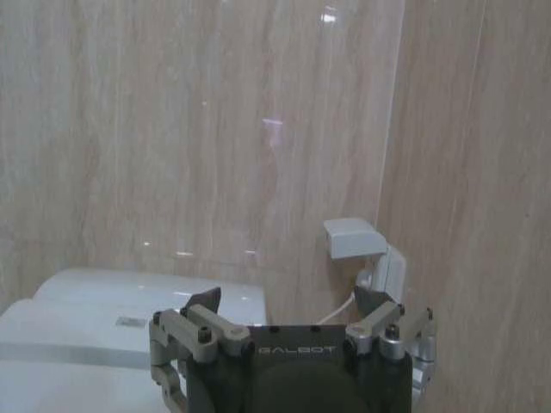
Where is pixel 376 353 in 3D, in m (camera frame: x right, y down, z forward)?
(0.049, 0.053, 0.138)

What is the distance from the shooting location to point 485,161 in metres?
0.391

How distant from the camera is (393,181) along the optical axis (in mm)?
639

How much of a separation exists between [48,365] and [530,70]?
66.7 cm

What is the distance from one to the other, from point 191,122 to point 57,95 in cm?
29.5

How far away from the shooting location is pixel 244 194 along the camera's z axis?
0.668 m

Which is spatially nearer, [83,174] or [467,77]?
[467,77]

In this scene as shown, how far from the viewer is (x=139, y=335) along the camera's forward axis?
0.411m

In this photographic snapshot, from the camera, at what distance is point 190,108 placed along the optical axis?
63.5 centimetres

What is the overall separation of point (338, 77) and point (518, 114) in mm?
370

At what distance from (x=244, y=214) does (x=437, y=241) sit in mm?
406

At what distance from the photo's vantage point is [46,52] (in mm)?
607

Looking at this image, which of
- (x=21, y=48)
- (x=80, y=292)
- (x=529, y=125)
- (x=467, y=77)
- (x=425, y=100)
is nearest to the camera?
(x=529, y=125)

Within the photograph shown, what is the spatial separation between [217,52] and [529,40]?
53.8cm

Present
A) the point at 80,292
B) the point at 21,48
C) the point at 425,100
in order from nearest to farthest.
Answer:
the point at 80,292
the point at 425,100
the point at 21,48

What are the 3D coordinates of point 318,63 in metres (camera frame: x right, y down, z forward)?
(0.094, -0.254, 0.644)

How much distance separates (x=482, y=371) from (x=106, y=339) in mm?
520

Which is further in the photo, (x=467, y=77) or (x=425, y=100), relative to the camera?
(x=425, y=100)

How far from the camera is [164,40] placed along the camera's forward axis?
2.020 ft

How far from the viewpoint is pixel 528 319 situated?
316 millimetres

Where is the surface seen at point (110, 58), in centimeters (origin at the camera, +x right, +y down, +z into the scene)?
(-36.7, -25.1, 61.3)

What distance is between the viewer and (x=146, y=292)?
20.09 inches

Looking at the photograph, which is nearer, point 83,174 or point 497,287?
point 497,287
